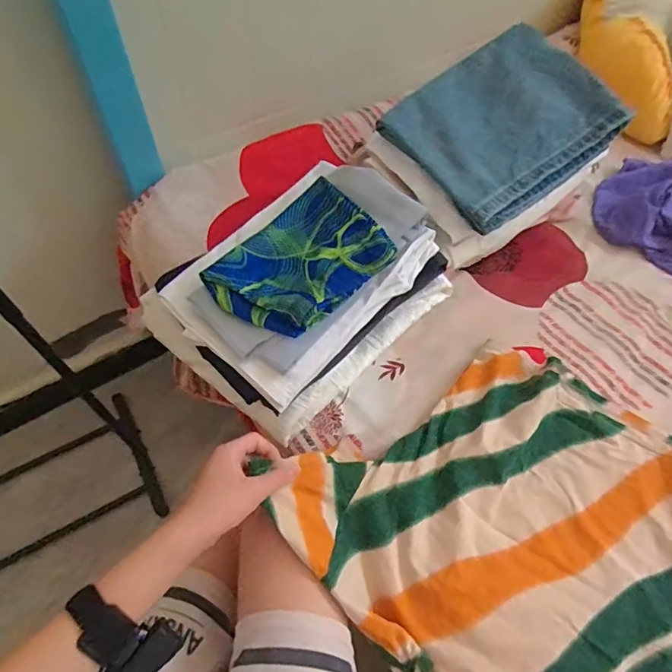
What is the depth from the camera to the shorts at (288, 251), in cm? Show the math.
Opposite edges: (235, 317), (367, 212)
Actual size across the line of sight ~ 22.1 cm
Size in the image = sqrt((367 - 235)**2 + (317 - 212)**2) = 169 px
Focal length ~ 480 px
Depth = focal length * actual size / size in the image = 480 * 22.1 / 169 = 62.8 cm
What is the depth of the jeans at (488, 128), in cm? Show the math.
Opposite edges: (448, 199), (587, 68)
Actual size across the line of sight ~ 29.2 cm
Size in the image = sqrt((587 - 448)**2 + (199 - 68)**2) = 191 px
Depth = focal length * actual size / size in the image = 480 * 29.2 / 191 = 73.4 cm
